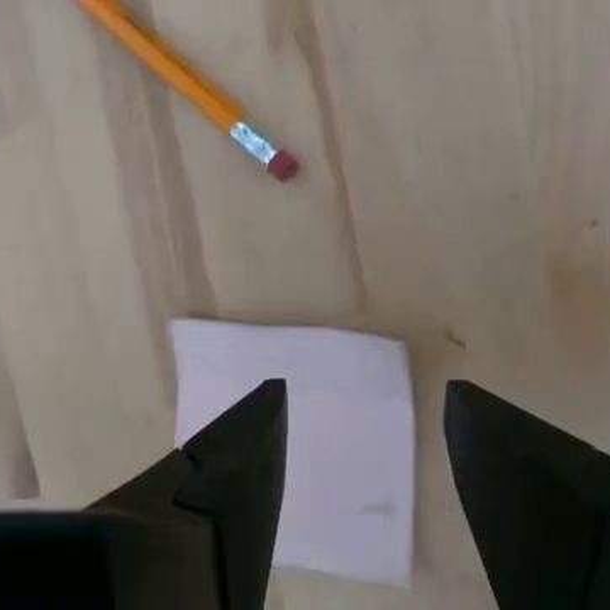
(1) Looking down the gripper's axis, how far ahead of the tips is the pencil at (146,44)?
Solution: Approx. 0.077 m
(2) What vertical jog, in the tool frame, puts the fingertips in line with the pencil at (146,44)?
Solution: Up by 0.071 m
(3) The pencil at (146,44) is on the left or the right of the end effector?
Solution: Left
